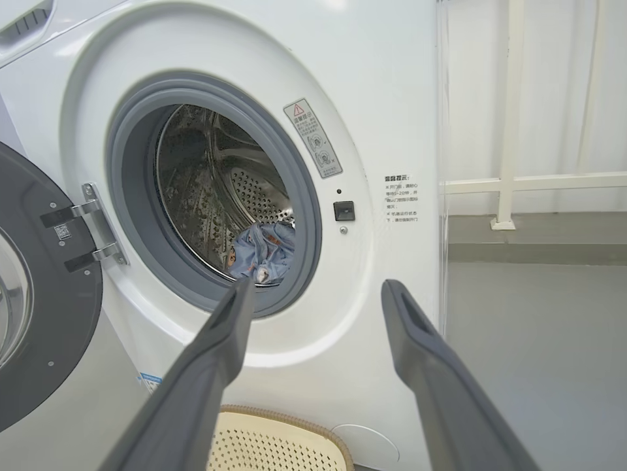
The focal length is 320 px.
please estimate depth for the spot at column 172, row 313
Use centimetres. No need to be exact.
53 cm
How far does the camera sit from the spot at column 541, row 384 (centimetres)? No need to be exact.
61 cm
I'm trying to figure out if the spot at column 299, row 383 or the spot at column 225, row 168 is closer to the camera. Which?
the spot at column 299, row 383
